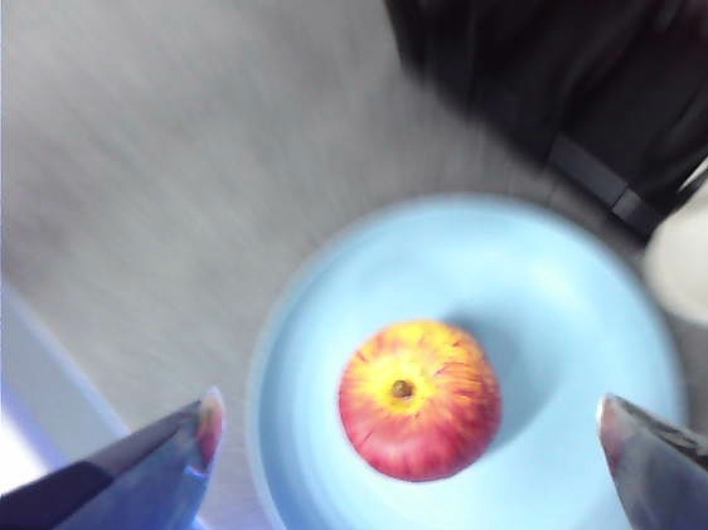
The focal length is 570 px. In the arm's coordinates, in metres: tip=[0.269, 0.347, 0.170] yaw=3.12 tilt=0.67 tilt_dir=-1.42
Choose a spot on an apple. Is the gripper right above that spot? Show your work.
Apple: pixel (421, 400)
Going straight down, the gripper lands at: (441, 431)
Error right in the picture ≈ -0.008 m
Error up in the picture ≈ 0.012 m
Picture right, in the arm's axes = (cos(yaw), sin(yaw)) = (cos(3.12), sin(3.12)) = (-1.000, 0.022)
Picture up, in the arm's axes = (-sin(yaw), cos(yaw)) = (-0.022, -1.000)
Move = error right * picture right + error up * picture up = -0.008 * (-1.000, 0.022) + 0.012 * (-0.022, -1.000) = (0.008, -0.012) m
New position = tip + move = (0.269, 0.347) + (0.008, -0.012) = (0.277, 0.335) m
Distance to move = sqrt(0.008^2 + (-0.012)^2) = 0.014 m
Lined up (within 0.02 m)? 0.014 < 0.02, so yes
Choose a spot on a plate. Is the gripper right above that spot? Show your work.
Plate: pixel (556, 327)
Going straight down, the gripper lands at: (441, 431)
Error right in the picture ≈ 0.053 m
Error up in the picture ≈ 0.054 m
Picture right, in the arm's axes = (cos(yaw), sin(yaw)) = (cos(3.12), sin(3.12)) = (-1.000, 0.022)
Picture up, in the arm's axes = (-sin(yaw), cos(yaw)) = (-0.022, -1.000)
Move = error right * picture right + error up * picture up = 0.053 * (-1.000, 0.022) + 0.054 * (-0.022, -1.000) = (-0.054, -0.053) m
New position = tip + move = (0.269, 0.347) + (-0.054, -0.053) = (0.215, 0.294) m
Distance to move = sqrt((-0.054)^2 + (-0.053)^2) = 0.076 m
Lined up (within 0.02 m)? 0.076 >= 0.02, so no
